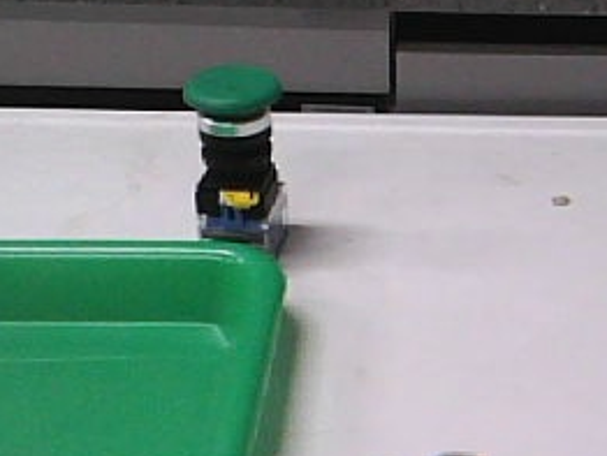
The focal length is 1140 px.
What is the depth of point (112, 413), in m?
0.39
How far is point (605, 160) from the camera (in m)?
0.55
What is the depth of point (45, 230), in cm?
49.5
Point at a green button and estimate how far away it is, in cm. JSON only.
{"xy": [223, 91], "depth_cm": 43.8}
